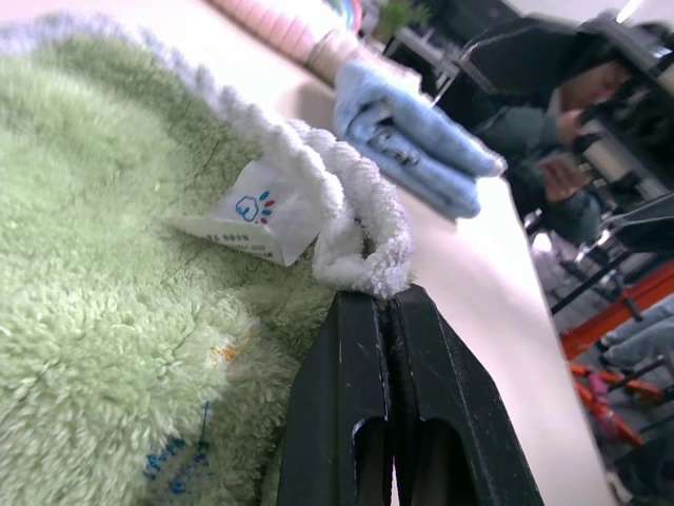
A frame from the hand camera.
The spot at [151, 181] lies at roughly 114 mm from the camera.
The distance from the camera to the small white tag near [254, 212] is 115 mm.
Between the spot at [126, 366] and the spot at [212, 308], the nearer to the camera turns out to be the spot at [126, 366].
Taking depth into account, the spot at [76, 312] and the small white tag near [254, 212] are 52 mm apart.
Comparing the spot at [118, 39] with the spot at [521, 324], the object at greater depth is the spot at [521, 324].
